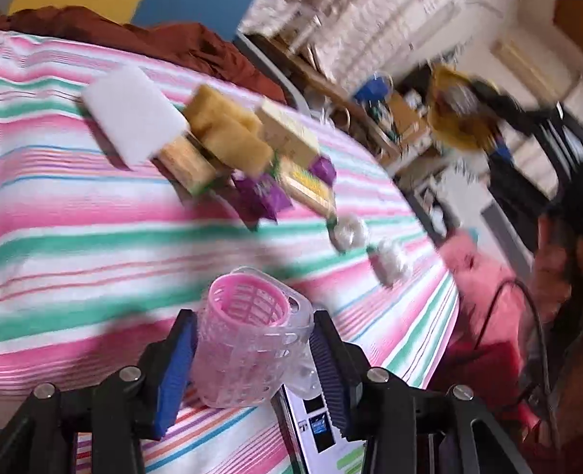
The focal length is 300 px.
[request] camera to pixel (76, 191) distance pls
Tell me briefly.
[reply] Depth: 15.6 cm.
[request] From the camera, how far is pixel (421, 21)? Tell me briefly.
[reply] Looks like 132.8 cm.
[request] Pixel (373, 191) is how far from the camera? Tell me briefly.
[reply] Somewhere near 63.0 cm.
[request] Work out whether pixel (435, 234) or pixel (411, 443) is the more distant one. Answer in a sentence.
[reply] Pixel (435, 234) is more distant.
